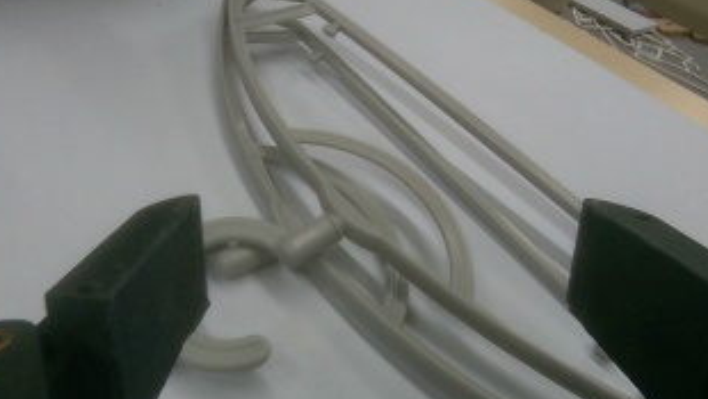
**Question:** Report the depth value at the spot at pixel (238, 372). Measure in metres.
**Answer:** Roughly 0.181 metres.

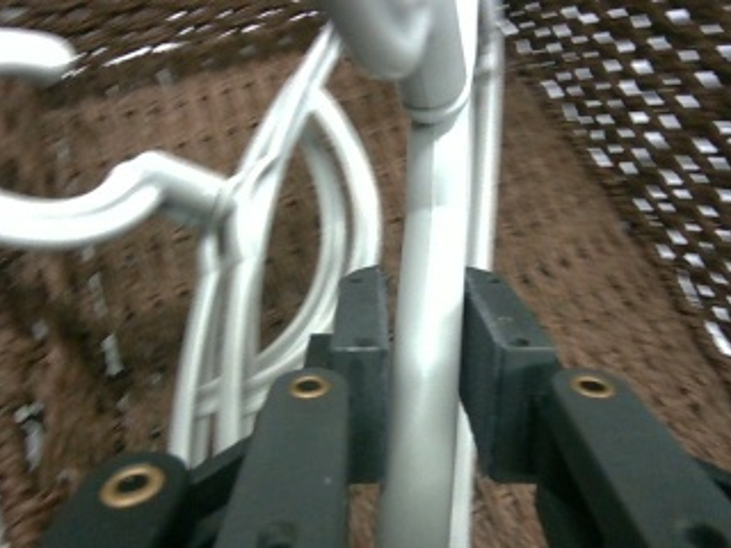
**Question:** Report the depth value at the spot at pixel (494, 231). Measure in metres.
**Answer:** Roughly 0.230 metres.

